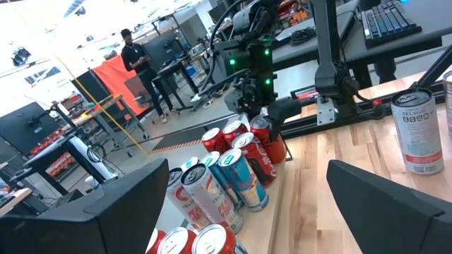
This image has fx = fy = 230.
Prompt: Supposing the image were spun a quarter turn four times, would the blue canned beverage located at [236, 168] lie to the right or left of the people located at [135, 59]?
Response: right

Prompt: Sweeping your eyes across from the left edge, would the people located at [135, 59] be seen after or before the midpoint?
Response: before

